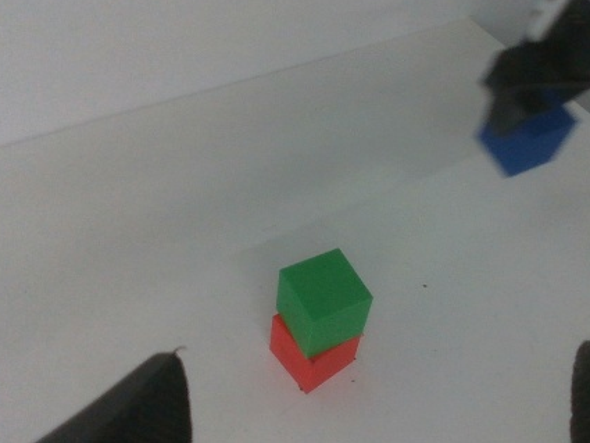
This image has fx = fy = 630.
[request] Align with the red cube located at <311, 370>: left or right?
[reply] Left
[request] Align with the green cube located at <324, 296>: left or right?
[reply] Left
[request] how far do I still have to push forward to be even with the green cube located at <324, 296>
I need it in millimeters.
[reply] Around 292 millimeters
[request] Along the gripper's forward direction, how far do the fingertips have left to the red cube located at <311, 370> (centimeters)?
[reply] Around 30.7 centimeters
